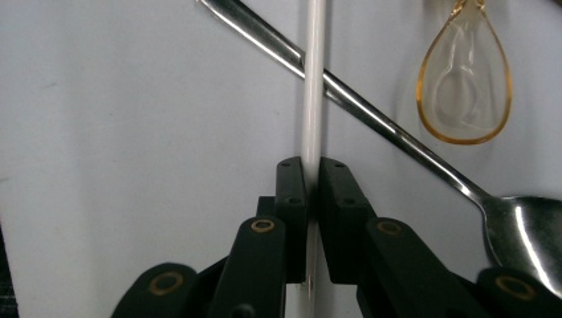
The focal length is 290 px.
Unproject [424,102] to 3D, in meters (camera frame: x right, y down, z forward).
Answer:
(0.051, -0.020, 0.102)

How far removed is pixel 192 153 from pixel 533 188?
0.406ft

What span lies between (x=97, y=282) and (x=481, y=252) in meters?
0.145

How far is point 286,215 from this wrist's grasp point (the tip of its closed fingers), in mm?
43

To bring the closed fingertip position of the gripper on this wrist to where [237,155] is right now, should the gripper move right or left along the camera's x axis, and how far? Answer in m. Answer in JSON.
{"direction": "left", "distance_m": 0.024}

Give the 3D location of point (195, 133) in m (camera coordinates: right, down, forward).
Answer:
(-0.031, -0.009, 0.105)

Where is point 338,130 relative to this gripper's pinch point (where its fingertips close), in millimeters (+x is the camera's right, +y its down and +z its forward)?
(12, -17, -9)

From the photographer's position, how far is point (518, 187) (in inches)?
4.07

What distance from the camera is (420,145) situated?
103 mm

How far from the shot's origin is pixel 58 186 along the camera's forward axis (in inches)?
4.23

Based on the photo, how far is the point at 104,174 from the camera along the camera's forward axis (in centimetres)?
10.7

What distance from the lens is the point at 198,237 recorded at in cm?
10.8

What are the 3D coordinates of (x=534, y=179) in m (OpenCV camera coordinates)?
(0.091, 0.007, 0.103)

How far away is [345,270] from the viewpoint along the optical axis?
7.3cm

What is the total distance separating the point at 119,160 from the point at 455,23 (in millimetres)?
129

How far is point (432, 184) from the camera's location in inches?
4.11

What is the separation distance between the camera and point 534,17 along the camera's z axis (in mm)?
99

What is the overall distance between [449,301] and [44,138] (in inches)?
5.25

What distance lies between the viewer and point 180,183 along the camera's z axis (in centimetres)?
10.6

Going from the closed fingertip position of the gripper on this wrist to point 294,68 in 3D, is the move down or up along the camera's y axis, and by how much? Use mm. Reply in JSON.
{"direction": "up", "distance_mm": 39}

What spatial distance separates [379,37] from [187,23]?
6.8 cm

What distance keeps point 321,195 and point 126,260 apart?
8.0 centimetres
